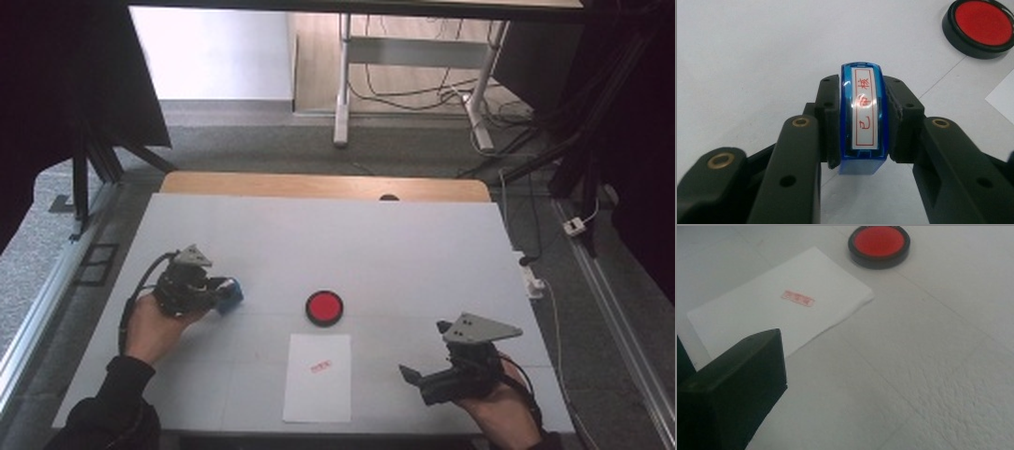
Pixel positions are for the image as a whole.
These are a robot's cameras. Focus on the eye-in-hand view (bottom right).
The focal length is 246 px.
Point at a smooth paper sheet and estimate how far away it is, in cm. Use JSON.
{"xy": [780, 308], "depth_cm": 23.5}
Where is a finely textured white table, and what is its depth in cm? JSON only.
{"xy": [993, 356], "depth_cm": 20.1}
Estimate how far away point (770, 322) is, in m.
0.227
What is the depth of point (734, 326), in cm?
22.4
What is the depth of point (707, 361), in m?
0.205
